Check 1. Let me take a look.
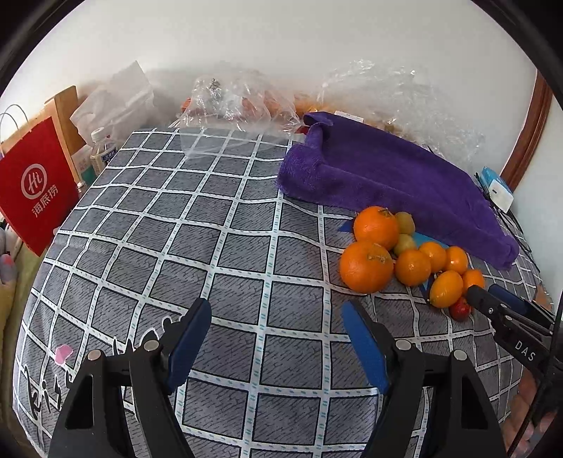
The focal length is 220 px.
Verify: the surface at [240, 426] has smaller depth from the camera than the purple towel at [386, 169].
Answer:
yes
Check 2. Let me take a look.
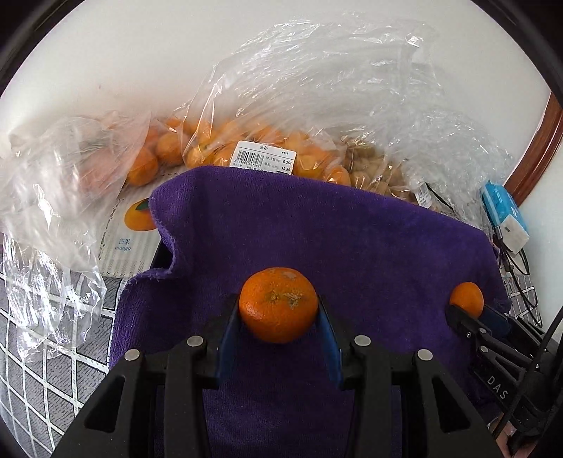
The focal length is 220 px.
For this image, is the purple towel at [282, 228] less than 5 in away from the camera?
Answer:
no
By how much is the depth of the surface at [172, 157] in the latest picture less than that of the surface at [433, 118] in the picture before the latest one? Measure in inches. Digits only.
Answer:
5.4
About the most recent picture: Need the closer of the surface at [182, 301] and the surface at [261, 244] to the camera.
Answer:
surface at [182, 301]
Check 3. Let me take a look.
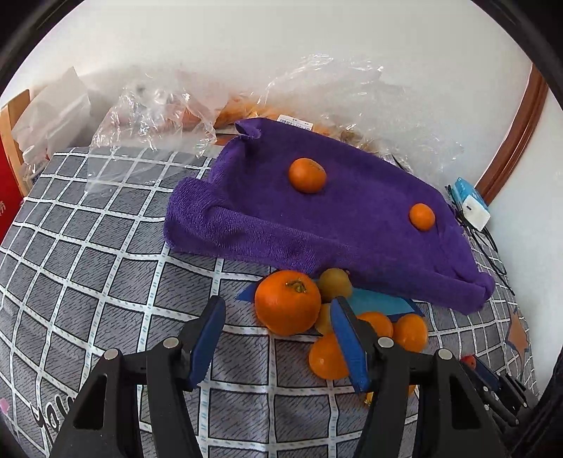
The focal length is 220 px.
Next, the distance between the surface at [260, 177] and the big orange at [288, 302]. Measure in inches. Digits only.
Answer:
6.0
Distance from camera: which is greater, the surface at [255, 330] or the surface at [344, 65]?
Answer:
surface at [344, 65]
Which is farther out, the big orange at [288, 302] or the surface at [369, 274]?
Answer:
surface at [369, 274]
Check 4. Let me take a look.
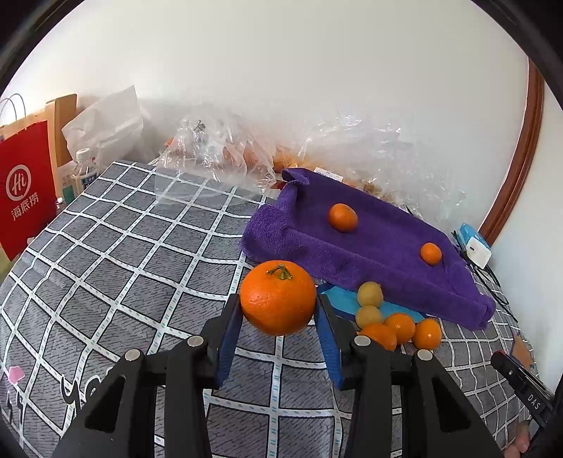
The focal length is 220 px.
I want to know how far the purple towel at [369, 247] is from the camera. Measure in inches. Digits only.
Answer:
11.0
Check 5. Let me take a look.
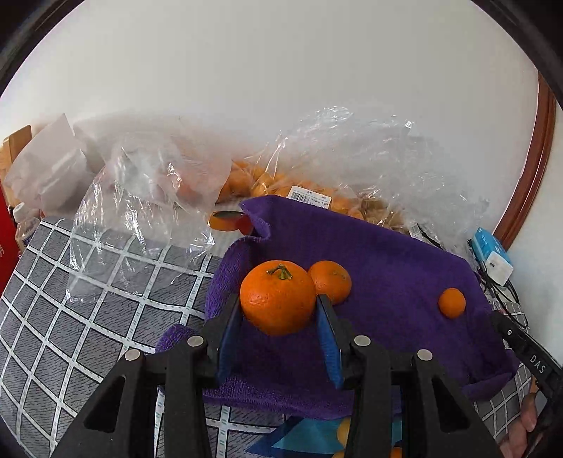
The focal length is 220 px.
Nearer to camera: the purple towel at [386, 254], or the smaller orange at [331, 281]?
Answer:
smaller orange
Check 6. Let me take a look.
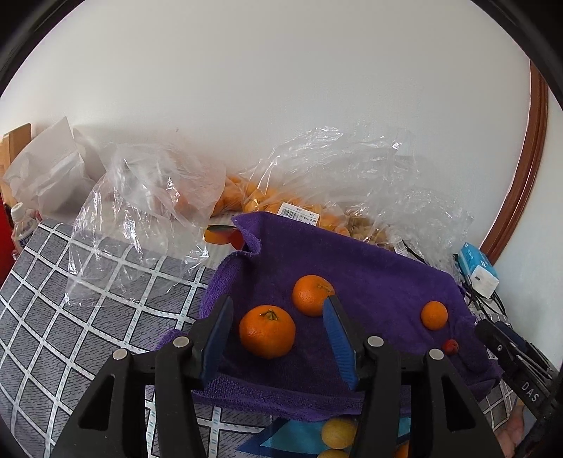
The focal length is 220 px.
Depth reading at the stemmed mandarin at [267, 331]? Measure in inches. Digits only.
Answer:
5.6
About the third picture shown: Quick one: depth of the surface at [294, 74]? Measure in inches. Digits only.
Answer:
11.1
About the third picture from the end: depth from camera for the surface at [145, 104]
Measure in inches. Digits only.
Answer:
15.8
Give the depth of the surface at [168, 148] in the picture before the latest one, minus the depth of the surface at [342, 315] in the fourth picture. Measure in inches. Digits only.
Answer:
1.4
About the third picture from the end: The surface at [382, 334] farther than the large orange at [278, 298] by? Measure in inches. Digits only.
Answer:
1.9
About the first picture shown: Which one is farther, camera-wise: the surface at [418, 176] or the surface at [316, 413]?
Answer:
surface at [418, 176]
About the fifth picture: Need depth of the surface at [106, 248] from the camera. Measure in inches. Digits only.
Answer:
6.6
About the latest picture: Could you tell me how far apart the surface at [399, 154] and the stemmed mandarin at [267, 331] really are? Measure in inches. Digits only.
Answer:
15.0
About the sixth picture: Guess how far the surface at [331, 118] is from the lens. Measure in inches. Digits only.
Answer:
12.5
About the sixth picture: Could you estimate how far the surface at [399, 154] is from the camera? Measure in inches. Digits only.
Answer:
13.2
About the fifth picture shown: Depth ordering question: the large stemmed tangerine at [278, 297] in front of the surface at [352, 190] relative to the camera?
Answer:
yes
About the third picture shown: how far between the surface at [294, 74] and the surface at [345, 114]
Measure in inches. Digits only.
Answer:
4.6
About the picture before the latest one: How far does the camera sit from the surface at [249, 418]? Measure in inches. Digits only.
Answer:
4.2
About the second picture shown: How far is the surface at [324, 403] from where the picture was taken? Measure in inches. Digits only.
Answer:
4.1
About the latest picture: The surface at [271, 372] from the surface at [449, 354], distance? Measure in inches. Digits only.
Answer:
8.6
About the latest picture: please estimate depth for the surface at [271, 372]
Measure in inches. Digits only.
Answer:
5.7
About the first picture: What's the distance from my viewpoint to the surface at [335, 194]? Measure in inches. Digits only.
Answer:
8.1
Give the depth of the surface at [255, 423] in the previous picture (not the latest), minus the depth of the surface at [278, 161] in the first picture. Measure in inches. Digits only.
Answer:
-5.7
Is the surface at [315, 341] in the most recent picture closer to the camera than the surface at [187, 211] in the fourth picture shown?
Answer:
yes
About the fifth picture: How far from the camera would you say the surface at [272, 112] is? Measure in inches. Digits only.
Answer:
12.0
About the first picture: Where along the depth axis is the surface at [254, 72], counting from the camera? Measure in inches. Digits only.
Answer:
11.4
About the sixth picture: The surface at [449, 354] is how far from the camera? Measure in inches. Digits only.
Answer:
6.9
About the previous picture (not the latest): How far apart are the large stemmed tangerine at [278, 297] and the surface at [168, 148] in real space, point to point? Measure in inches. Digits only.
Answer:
9.1
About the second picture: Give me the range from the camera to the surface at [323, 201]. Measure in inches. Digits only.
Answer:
6.4
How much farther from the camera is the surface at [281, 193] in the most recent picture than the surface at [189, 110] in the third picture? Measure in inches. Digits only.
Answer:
4.0
